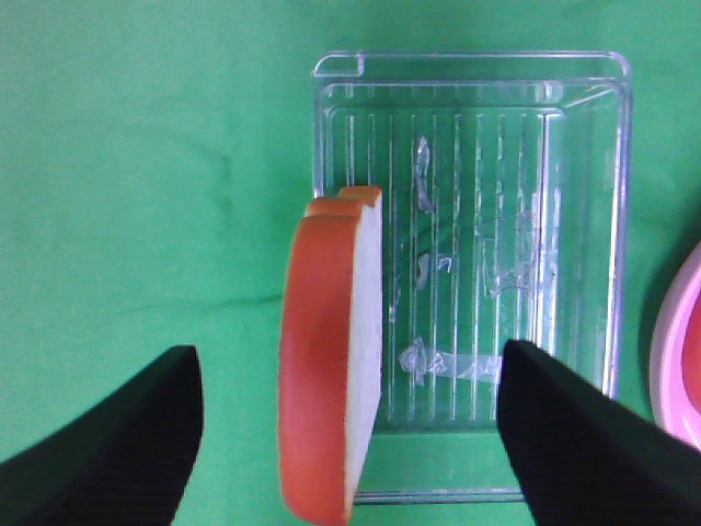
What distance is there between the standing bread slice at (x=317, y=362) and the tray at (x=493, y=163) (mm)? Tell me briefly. Looks like 171 millimetres.
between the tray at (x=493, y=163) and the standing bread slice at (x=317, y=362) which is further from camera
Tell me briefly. Looks like the tray.
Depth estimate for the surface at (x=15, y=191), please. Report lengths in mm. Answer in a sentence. The depth is 268 millimetres.
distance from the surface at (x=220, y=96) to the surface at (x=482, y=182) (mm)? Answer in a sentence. It's about 138 millimetres.
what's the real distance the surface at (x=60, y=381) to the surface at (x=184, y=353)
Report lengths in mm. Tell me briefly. Just about 212 millimetres.
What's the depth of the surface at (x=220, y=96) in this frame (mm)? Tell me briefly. About 268 millimetres.
